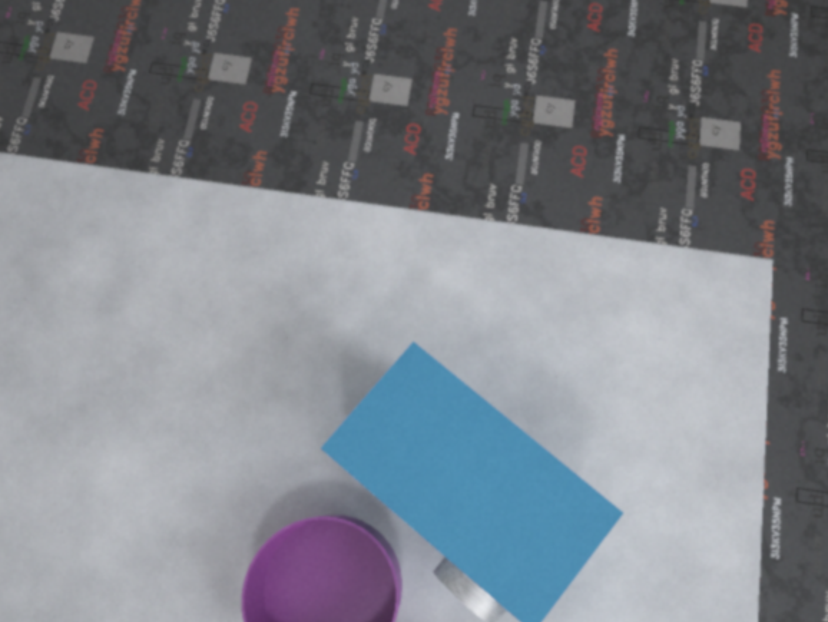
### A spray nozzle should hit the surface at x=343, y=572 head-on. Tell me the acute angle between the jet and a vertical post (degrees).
0

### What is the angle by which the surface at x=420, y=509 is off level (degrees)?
0

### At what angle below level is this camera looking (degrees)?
73

